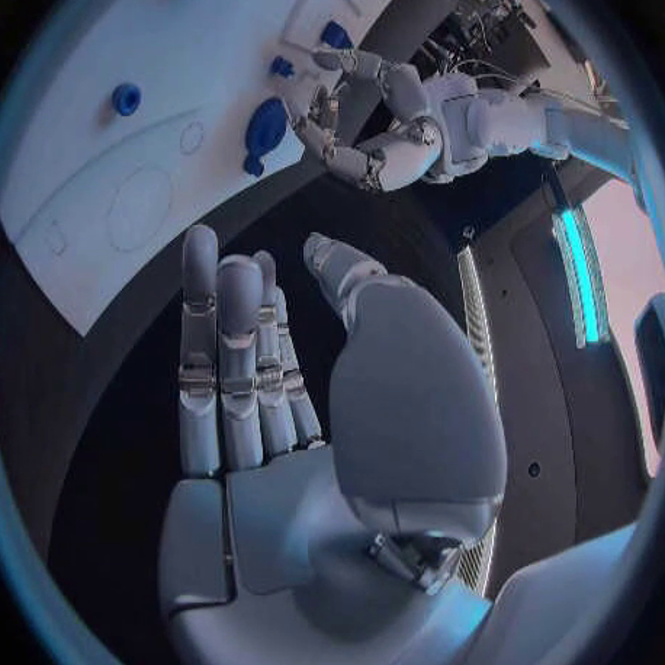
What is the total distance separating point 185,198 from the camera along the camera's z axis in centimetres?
13.0

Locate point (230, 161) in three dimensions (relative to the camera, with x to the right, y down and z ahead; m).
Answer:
(-0.102, -0.138, 0.152)

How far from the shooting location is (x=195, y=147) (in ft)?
0.345

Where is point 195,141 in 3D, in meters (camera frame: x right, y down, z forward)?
(-0.106, -0.120, 0.101)

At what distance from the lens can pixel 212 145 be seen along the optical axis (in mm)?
120

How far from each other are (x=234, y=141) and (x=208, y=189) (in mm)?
46

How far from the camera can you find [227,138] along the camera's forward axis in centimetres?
12.8

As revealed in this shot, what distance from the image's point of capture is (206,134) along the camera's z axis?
106mm

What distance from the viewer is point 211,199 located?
16.4cm

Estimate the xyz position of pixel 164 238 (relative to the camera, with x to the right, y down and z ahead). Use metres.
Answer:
(-0.157, -0.071, 0.134)

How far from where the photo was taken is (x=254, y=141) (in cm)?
14.8

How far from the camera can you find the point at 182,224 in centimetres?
14.6

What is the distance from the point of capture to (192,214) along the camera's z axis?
151mm

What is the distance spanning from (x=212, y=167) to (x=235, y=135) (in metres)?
0.033
